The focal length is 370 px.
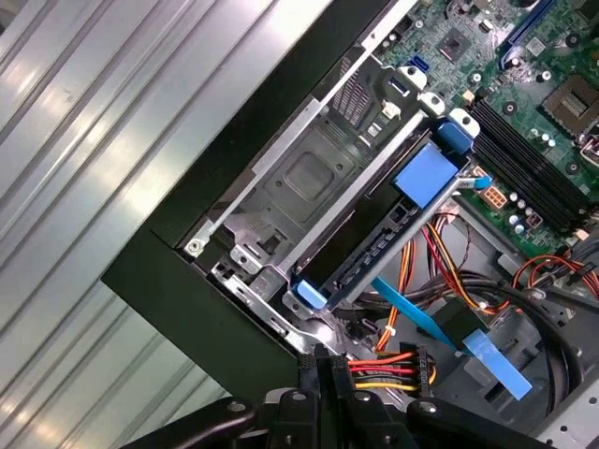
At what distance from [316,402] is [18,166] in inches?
15.02

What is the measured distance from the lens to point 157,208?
172 mm

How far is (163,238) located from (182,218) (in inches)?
0.52

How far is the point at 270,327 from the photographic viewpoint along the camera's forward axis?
0.599 feet

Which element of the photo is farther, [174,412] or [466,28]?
[174,412]

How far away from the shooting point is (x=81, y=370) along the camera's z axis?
36.4cm

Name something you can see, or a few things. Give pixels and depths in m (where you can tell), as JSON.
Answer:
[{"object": "power cables", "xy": [385, 369]}, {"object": "disk", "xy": [374, 244], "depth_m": 0.191}]

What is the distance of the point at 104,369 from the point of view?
1.190 feet

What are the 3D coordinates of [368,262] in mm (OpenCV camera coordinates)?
(37, 18, 199)

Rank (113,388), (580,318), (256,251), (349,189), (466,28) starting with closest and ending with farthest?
(349,189)
(256,251)
(580,318)
(466,28)
(113,388)

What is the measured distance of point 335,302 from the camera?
19.6cm

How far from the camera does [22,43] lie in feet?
1.11

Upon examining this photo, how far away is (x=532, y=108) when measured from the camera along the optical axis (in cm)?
31.4

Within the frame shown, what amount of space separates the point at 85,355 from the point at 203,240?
0.901ft

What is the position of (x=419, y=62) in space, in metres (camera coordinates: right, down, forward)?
(0.100, -0.139, 0.307)

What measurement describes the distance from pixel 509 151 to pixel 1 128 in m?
0.46

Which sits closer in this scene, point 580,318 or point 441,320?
point 441,320

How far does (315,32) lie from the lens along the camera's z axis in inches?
6.46
